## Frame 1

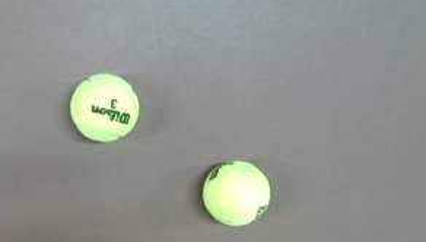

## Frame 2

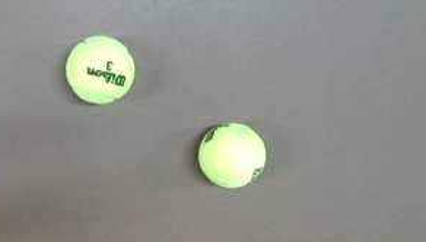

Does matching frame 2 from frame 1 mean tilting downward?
yes
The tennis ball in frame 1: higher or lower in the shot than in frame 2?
lower
